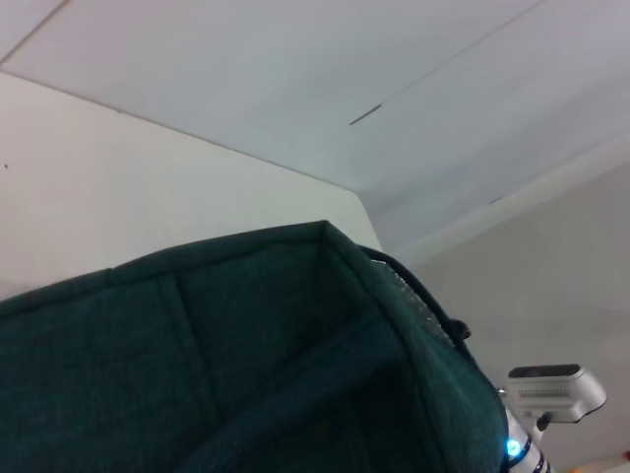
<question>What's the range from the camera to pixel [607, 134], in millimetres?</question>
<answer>1079 millimetres.</answer>
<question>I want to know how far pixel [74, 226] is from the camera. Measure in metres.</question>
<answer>I'd say 0.398 metres.</answer>
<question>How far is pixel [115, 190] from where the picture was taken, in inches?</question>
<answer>Estimated at 17.8 inches.</answer>
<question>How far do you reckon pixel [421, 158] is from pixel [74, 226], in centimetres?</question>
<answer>Approximately 58.0 centimetres.</answer>
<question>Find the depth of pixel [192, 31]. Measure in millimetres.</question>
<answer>It's about 439 millimetres away.</answer>
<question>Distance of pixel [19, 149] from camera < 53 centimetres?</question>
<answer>Yep.</answer>
